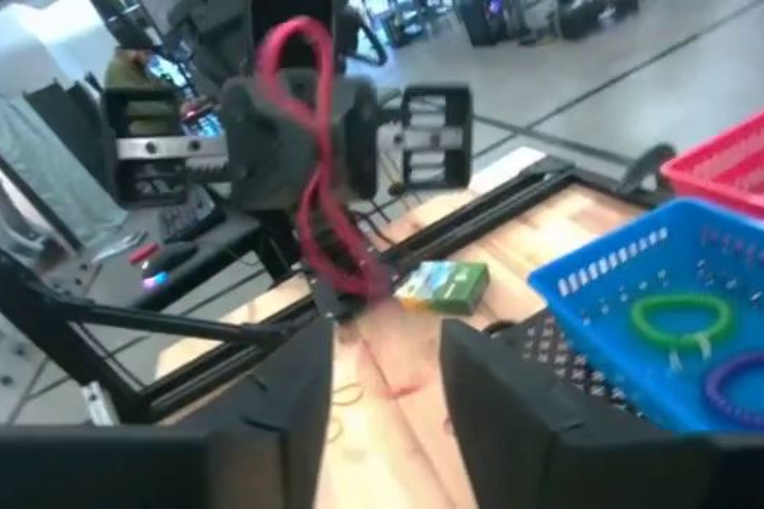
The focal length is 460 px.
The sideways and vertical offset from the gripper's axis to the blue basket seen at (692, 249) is 20.2 centimeters to the right and 3.9 centimeters down.
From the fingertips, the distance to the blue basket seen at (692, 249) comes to 26.8 centimeters.
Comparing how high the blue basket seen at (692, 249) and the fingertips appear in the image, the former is higher.
